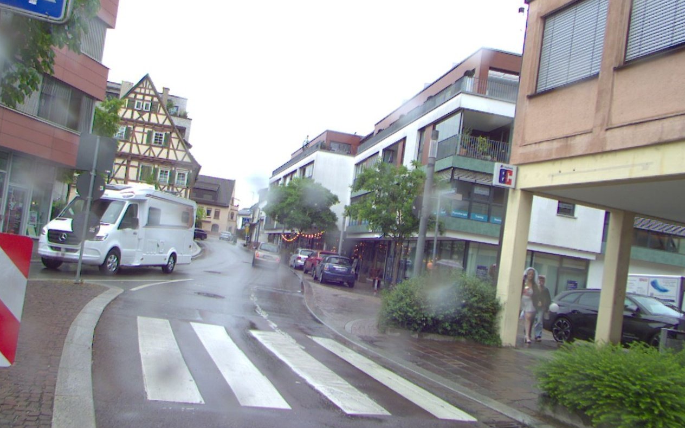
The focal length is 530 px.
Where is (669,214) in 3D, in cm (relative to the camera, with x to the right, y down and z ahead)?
(683, 3, 1195)

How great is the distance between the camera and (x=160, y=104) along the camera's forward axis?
145 ft

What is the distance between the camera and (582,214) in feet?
93.1

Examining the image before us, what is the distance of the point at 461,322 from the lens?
1082 centimetres

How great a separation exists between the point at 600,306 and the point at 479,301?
3.11m

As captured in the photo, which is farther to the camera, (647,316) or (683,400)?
(647,316)

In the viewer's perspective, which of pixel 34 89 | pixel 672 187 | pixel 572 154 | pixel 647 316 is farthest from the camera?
pixel 647 316

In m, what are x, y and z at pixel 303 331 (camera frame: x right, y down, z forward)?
(-0.75, 2.10, 9.88)

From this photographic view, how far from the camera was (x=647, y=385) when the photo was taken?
5.55 m

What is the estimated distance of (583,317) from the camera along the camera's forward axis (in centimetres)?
1369

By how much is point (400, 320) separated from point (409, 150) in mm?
23499

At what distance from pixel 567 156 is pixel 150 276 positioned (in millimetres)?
12184

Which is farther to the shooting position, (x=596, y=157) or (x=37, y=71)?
(x=596, y=157)

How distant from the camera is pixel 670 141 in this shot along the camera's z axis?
325 inches

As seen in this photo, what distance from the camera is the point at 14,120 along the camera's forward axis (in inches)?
673

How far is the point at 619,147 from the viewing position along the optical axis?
901 centimetres

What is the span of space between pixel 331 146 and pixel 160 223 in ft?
119

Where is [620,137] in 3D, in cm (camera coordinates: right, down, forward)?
(438, -116, 903)

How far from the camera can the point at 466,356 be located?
31.8 ft

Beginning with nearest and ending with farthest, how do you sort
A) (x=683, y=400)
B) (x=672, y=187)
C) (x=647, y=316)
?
(x=683, y=400)
(x=672, y=187)
(x=647, y=316)

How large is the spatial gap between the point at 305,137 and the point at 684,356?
48405mm

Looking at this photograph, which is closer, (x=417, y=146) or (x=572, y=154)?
(x=572, y=154)

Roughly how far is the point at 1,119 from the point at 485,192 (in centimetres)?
2128
